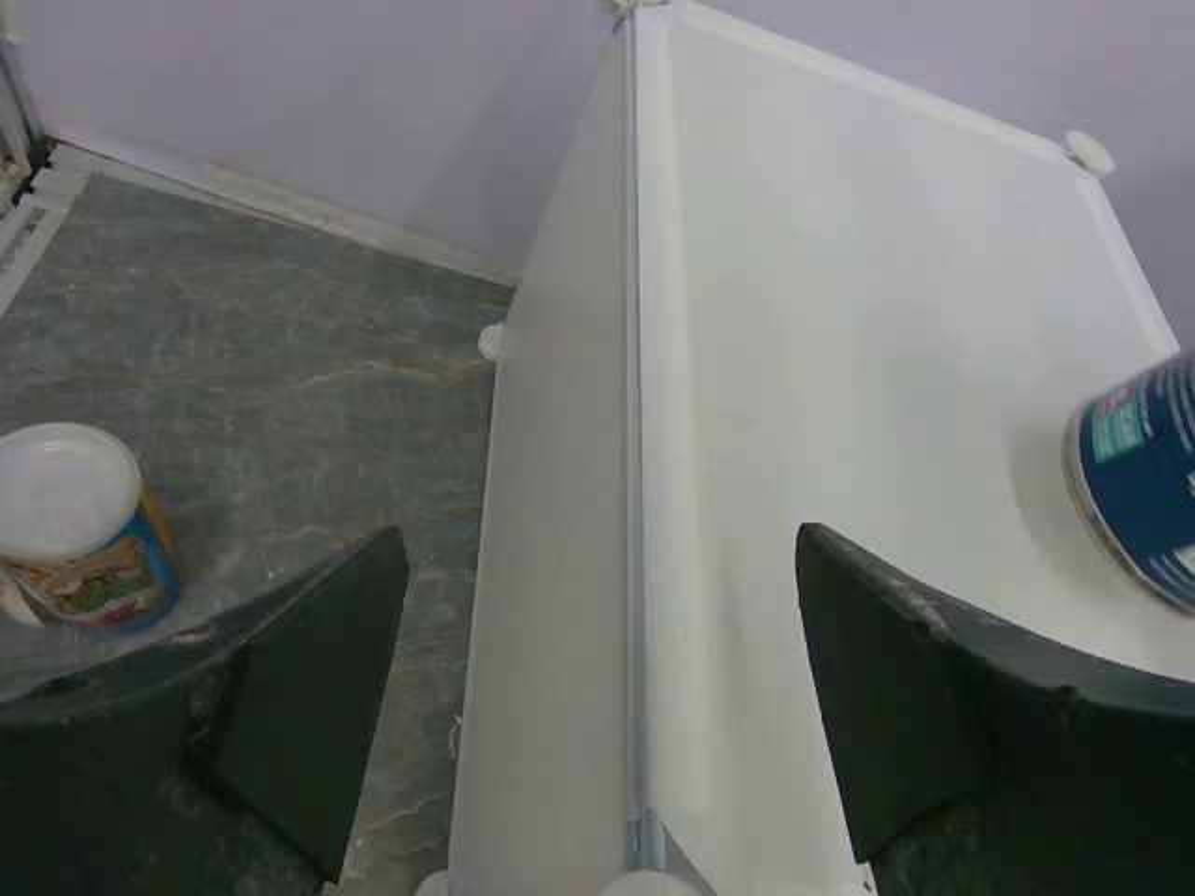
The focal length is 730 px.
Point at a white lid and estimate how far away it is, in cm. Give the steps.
Location: (68, 475)
Edge pixels: (70, 424), (70, 557)
Span in pixels = 557 - 424 = 133 px
Actual span ~ 6.2 cm
Depth = focal length * actual span / span in pixels = 730 * 6.2 / 133 = 34.0 cm
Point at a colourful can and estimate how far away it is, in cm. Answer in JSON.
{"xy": [84, 540], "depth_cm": 31.7}
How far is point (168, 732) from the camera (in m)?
0.07
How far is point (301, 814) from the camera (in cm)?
10.1
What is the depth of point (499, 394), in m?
0.56
